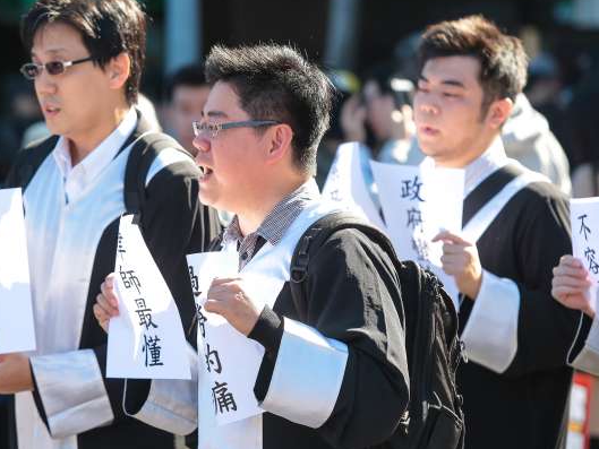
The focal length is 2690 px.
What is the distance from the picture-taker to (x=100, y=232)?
7.43 metres

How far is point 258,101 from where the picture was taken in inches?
240

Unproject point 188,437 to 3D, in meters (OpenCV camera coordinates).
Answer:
(-0.29, 0.56, 7.09)

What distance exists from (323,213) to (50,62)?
6.17 feet

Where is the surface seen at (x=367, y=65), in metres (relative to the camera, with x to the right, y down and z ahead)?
(0.78, -1.84, 31.06)

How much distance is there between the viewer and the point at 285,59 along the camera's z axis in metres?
6.15

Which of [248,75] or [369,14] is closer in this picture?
[248,75]

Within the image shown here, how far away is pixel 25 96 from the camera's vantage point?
17955 mm

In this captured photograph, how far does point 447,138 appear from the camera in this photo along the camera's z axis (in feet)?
27.9

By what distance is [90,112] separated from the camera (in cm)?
765

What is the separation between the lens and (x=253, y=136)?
19.8 feet

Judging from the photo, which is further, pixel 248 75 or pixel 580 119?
pixel 580 119

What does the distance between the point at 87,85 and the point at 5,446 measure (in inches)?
175

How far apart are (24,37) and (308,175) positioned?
192 centimetres

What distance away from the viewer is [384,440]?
5.61 meters

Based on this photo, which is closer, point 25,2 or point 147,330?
point 147,330

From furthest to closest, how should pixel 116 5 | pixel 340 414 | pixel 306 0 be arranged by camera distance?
pixel 306 0, pixel 116 5, pixel 340 414

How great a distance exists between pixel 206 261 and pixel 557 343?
7.18 ft

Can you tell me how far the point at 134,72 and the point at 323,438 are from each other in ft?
8.11

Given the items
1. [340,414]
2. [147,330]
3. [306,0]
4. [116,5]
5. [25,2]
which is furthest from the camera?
[306,0]

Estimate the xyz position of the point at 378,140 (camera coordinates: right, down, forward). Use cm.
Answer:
(38, -40, 1278)

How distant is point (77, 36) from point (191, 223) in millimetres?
661

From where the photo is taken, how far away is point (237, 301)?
547cm
